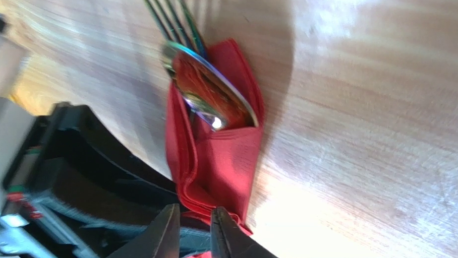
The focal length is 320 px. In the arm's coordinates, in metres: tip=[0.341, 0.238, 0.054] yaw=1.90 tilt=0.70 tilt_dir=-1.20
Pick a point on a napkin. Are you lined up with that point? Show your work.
Napkin: pixel (212, 158)
Where the gripper would land if lowered straight down: (233, 169)
Gap right in the image: about -0.013 m
Gap up in the image: about 0.000 m
Image right, in the arm's axes = (cos(yaw), sin(yaw)) = (cos(1.90), sin(1.90)) = (-0.323, 0.946)
Image up, in the arm's axes = (-sin(yaw), cos(yaw)) = (-0.946, -0.323)
Move = gap right * image right + gap up * image up = -0.013 * (-0.323, 0.946) + 0.000 * (-0.946, -0.323) = (0.004, -0.012) m
Target = tip + move = (0.341, 0.238) + (0.004, -0.012) = (0.345, 0.226) m
Length of the move = sqrt(0.004^2 + (-0.012)^2) = 0.013 m
Lined up (within 0.02 m)? 0.013 < 0.02, so yes
